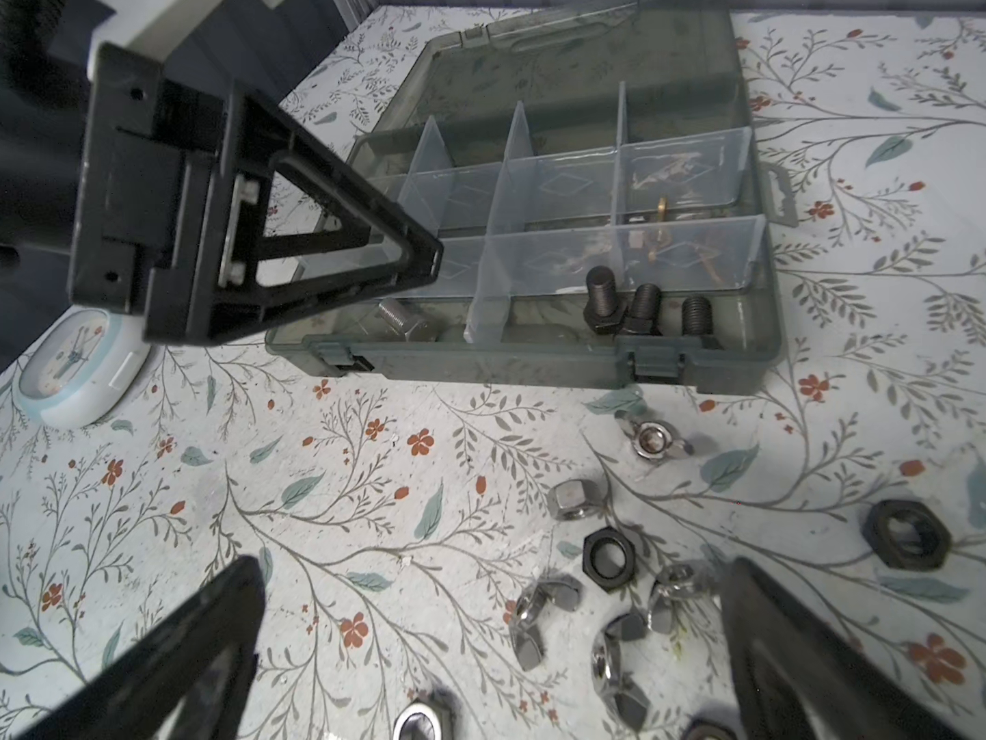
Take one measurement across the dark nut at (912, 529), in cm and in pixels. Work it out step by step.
Real size ~ 2.7 cm
Edges: (882, 560), (931, 511)
Size in the image = sqrt((931 - 882)**2 + (560 - 511)**2) = 69 px
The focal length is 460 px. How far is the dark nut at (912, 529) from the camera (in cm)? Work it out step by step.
Depth = focal length * real size / size in the image = 460 * 2.7 / 69 = 18.0 cm
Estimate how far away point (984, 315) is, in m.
0.226
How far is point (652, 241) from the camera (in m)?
0.247
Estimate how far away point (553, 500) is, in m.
0.224
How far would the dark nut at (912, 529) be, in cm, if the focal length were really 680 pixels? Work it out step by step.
Depth = focal length * real size / size in the image = 680 * 2.7 / 69 = 26.6 cm
